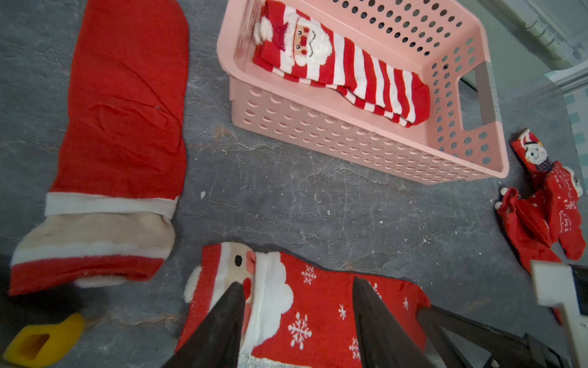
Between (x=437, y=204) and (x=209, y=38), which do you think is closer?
(x=209, y=38)

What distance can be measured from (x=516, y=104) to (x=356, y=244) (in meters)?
0.53

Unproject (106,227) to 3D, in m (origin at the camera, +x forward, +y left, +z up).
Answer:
(0.136, 0.127, -0.031)

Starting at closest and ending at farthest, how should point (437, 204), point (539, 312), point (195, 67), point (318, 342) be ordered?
point (318, 342)
point (195, 67)
point (437, 204)
point (539, 312)

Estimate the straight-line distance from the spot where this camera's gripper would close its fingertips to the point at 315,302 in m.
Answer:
0.10

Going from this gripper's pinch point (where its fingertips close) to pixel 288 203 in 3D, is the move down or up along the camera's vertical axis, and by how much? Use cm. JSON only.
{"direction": "up", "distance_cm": 2.7}

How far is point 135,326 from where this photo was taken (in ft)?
0.48

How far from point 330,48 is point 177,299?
0.890 ft

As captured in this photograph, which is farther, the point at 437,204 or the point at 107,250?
the point at 437,204

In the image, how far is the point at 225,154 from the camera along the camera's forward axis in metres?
0.19

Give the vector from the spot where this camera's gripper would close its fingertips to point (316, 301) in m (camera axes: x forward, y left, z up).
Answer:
(0.087, -0.017, -0.052)

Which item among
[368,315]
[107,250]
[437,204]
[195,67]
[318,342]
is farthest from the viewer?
[437,204]

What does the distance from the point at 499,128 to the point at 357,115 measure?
155 millimetres

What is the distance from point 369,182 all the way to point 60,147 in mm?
280

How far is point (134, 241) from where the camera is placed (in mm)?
140

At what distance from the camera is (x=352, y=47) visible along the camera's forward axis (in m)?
0.26

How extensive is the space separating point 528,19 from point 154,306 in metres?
0.49

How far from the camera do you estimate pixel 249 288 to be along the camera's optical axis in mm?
160

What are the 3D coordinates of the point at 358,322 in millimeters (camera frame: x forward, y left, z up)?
(88, -26, -57)

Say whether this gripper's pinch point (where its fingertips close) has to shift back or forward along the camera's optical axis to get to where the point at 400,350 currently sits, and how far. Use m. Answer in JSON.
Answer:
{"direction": "back", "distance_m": 0.036}

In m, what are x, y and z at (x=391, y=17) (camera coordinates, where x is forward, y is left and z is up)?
(0.275, -0.127, 0.202)

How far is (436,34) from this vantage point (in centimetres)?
29.1

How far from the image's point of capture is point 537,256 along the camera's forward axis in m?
0.33

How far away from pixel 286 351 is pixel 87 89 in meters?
0.25

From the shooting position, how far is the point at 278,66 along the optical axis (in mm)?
216

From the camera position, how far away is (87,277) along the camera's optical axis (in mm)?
128
